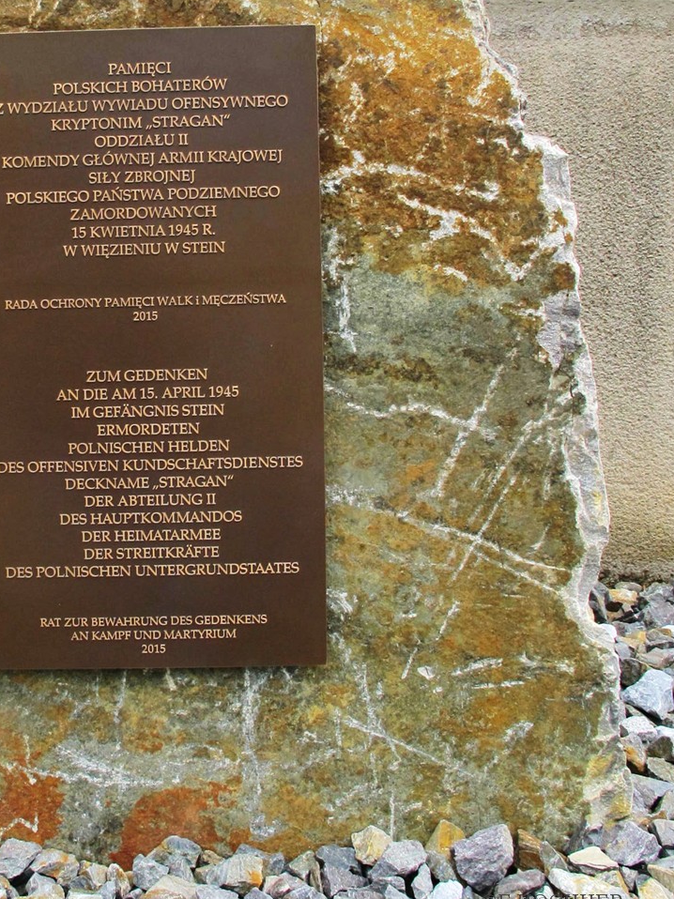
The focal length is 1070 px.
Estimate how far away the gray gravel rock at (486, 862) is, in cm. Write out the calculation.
Opposite edges: (456, 871), (513, 844)
Real size ≈ 15.7 cm
Size in pixels = sqrt((513 - 456)^2 + (871 - 844)^2) = 63 px
Distance from the camera = focal length * real size / size in pixels = 1070 * 15.7 / 63 = 266.7 cm
